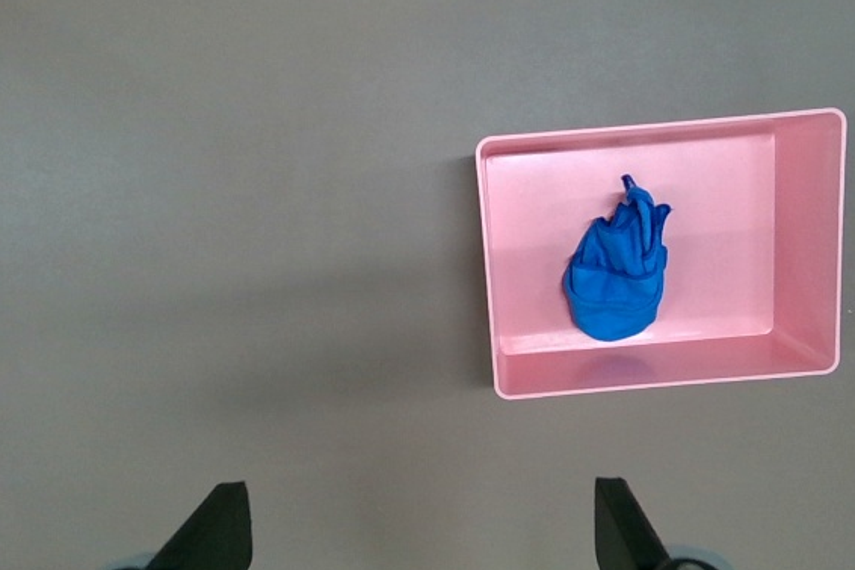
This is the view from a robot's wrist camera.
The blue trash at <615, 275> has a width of 0.098 metres.
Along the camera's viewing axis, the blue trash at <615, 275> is 0.598 metres out.
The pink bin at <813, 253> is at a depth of 0.549 metres.
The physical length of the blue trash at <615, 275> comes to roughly 0.154 metres.
